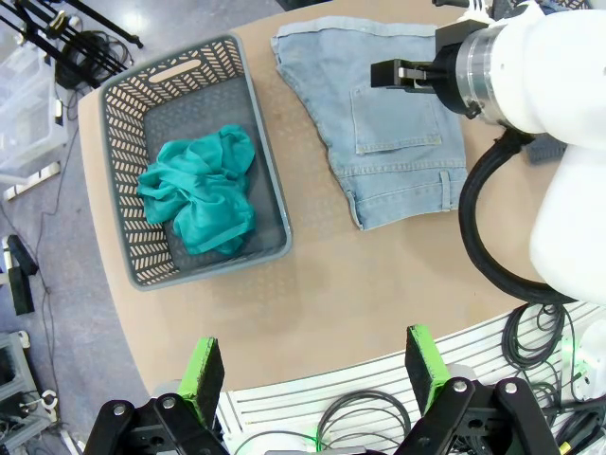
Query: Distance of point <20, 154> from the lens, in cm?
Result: 135.9 cm
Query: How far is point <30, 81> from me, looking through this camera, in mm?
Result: 1343 mm
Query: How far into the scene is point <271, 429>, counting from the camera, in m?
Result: 0.672 m
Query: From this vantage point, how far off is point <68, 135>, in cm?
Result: 145.3 cm
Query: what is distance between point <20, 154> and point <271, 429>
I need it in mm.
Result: 1810 mm
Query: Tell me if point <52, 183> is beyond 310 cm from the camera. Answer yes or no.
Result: no
